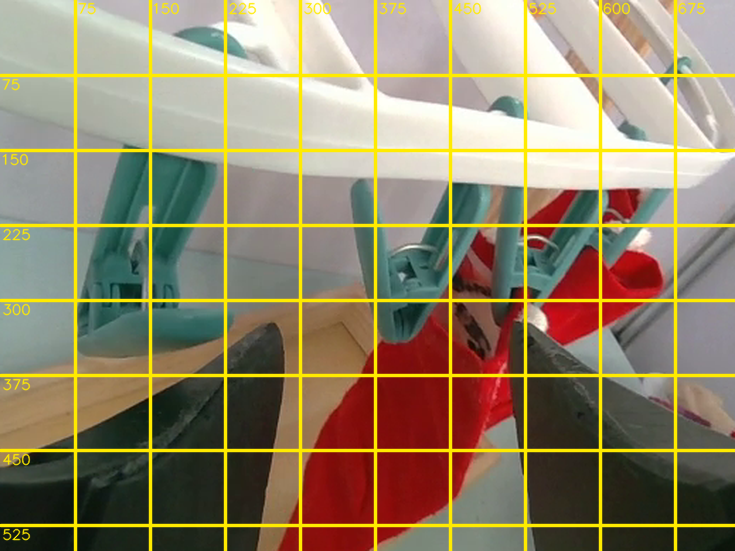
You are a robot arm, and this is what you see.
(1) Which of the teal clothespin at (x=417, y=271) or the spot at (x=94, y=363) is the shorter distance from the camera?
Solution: teal clothespin at (x=417, y=271)
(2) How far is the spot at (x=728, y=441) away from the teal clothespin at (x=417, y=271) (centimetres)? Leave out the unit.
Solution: 8.4
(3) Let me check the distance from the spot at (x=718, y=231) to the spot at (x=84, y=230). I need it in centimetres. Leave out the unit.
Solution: 79.9
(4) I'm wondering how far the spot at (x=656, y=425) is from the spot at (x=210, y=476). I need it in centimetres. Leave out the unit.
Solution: 6.6
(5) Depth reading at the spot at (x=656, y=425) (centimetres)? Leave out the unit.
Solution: 8.4
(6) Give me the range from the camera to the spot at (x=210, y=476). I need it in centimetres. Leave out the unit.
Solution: 9.3
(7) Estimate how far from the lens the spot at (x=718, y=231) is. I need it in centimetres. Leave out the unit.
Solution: 82.0
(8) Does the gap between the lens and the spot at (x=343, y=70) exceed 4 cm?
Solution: Yes
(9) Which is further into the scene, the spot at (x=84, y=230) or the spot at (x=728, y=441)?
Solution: spot at (x=84, y=230)
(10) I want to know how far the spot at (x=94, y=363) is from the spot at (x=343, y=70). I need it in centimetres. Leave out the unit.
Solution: 43.1
